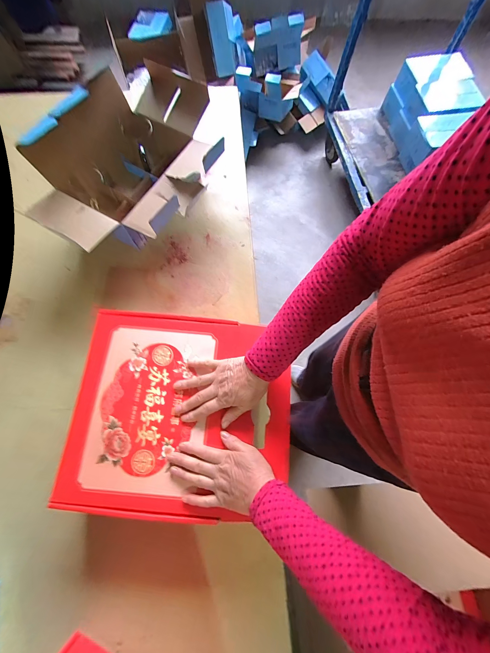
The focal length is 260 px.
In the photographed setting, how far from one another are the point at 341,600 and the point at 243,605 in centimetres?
31.7

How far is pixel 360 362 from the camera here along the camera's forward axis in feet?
1.164

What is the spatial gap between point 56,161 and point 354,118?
5.249 ft

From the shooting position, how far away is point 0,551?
470 millimetres

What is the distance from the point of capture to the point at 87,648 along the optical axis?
1.392 feet

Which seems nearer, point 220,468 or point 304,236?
point 220,468

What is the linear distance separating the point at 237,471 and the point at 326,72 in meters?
2.228

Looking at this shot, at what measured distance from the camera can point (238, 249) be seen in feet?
2.214

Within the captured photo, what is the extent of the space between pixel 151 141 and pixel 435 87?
1.608 metres

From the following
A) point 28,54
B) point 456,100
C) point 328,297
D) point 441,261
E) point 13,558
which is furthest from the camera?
point 28,54

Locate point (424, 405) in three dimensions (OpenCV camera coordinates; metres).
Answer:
(0.152, 0.066, 0.217)

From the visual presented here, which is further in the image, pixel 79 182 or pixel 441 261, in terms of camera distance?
pixel 79 182

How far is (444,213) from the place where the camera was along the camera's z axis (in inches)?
8.74

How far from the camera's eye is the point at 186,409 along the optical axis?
43.9 cm

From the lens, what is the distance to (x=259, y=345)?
41.4 centimetres

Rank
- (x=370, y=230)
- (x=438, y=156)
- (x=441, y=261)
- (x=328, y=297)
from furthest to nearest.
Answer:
(x=328, y=297), (x=370, y=230), (x=438, y=156), (x=441, y=261)

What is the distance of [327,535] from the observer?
300mm

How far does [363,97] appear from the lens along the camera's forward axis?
2.092 m

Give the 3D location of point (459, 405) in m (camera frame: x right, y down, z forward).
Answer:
(0.158, 0.058, 0.189)

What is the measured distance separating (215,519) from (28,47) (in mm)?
2585

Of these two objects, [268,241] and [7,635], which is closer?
[7,635]

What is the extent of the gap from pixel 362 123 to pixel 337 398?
173.4 cm

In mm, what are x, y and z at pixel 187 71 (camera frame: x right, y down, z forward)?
(-339, -1502, 1506)
